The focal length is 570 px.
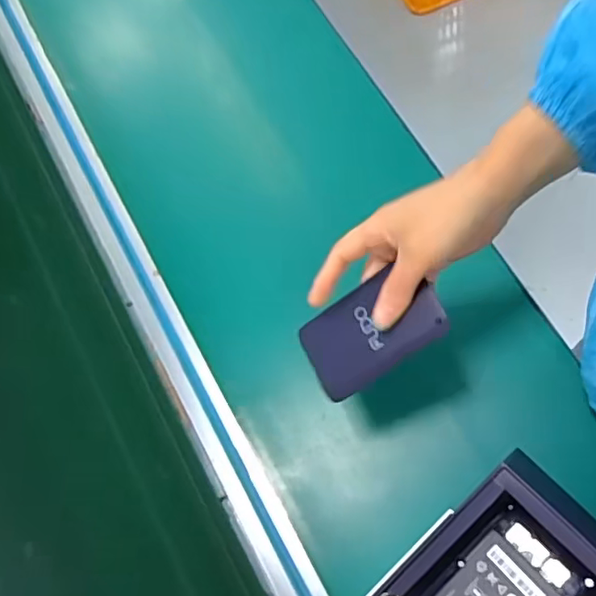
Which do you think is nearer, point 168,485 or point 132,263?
point 168,485

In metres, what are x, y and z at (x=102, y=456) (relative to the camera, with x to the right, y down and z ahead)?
(-0.175, 0.152, 0.567)

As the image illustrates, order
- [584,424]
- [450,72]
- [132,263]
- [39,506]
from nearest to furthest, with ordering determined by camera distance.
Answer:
[584,424]
[39,506]
[132,263]
[450,72]

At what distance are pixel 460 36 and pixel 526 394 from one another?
1417mm

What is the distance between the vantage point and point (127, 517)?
1.797 ft

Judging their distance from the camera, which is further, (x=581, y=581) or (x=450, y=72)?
(x=450, y=72)

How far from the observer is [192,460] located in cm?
54.5

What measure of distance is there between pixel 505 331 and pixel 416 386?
10.2cm

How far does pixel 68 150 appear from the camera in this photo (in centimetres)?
69.9

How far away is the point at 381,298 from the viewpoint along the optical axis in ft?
1.35

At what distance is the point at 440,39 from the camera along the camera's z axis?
165.7 cm

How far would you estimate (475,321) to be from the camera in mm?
527

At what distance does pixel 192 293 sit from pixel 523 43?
1411mm

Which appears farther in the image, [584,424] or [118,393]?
[118,393]

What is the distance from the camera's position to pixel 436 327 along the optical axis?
0.40 metres

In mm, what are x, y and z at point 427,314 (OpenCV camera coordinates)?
(96, 14, 406)

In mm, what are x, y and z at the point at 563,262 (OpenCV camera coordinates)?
(601, -79, 1217)

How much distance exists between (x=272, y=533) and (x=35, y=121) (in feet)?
1.73

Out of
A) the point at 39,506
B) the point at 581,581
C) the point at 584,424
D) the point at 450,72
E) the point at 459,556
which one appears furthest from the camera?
the point at 450,72

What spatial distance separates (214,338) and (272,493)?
0.17 metres

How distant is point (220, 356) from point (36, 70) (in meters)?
0.41

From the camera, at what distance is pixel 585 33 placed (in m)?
0.34

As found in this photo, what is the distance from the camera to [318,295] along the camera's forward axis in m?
0.45
